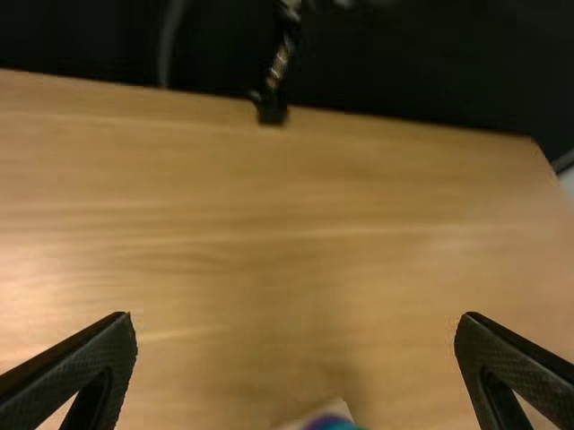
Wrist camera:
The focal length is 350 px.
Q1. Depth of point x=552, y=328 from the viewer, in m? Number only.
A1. 0.586

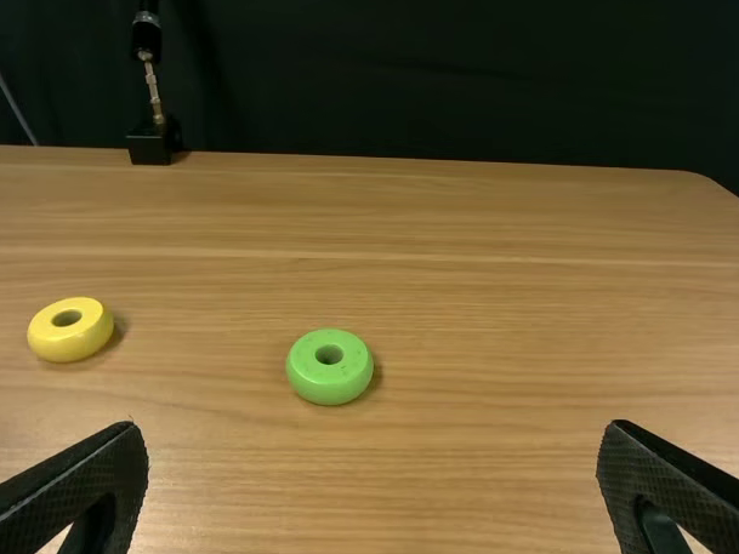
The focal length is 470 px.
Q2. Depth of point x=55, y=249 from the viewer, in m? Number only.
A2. 0.403

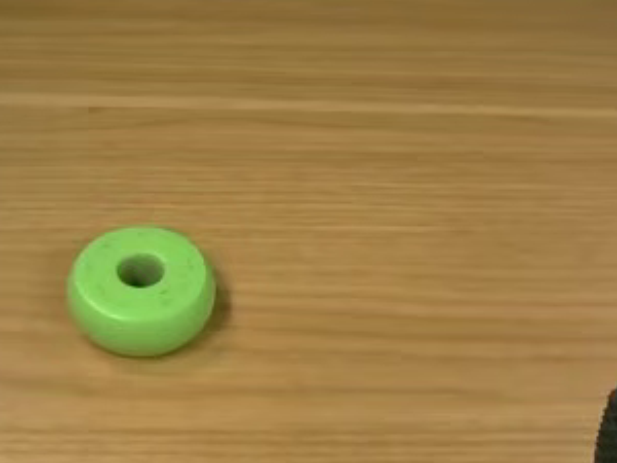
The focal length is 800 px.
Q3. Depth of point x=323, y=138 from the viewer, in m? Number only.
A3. 0.396

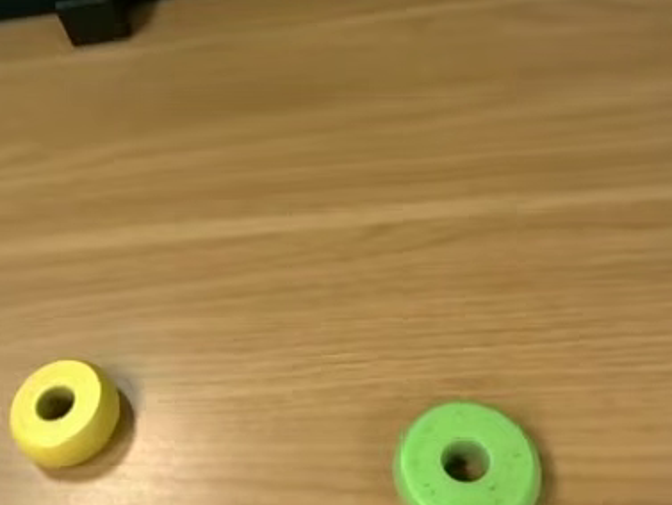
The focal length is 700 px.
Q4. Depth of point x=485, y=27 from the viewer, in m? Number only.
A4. 0.443

